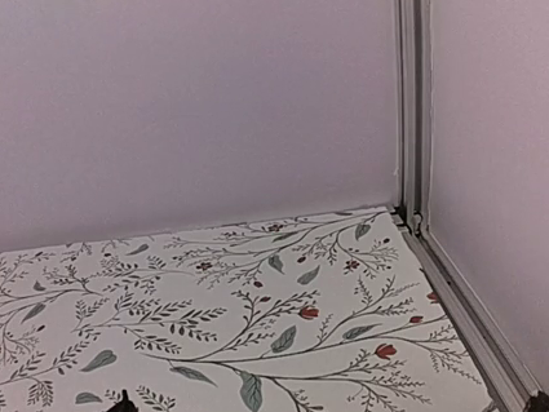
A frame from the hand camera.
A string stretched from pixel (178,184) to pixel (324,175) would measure 0.169 m.
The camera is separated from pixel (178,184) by 0.498 m.
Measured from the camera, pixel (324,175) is 0.508 m away.
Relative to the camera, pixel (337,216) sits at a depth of 0.485 m.
